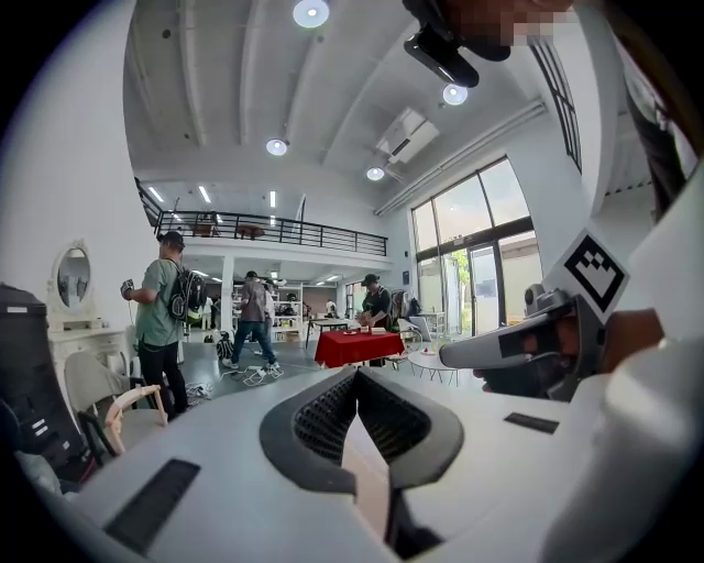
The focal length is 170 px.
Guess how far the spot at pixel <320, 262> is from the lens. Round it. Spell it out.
four hundred seventy-eight centimetres

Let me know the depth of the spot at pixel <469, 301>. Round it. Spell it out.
three hundred seventy-five centimetres

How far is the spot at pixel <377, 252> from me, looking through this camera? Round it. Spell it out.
five hundred ninety-seven centimetres

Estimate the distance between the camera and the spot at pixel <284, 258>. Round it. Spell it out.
four hundred thirty centimetres

